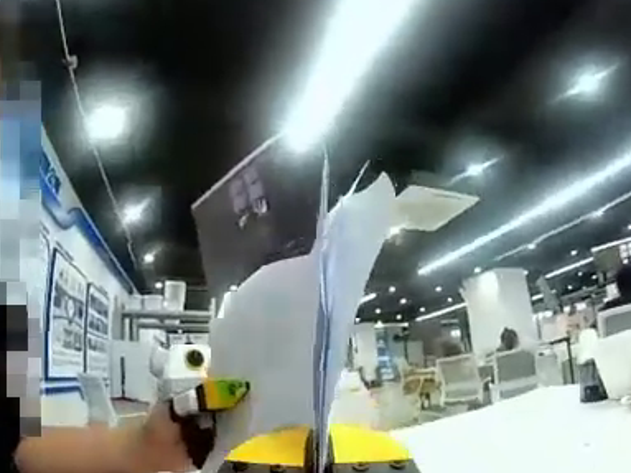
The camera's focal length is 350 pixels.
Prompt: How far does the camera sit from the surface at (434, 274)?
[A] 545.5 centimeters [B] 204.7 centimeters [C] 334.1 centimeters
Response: A

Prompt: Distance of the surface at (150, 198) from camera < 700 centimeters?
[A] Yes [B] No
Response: A

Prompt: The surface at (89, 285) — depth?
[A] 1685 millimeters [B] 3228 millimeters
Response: B

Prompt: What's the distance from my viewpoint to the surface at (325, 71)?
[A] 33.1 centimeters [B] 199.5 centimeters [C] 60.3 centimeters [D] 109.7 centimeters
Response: B

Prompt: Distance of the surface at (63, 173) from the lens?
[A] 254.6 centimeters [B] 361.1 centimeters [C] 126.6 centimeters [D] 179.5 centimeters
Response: A

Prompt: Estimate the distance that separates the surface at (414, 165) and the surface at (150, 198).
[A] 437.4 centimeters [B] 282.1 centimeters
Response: B

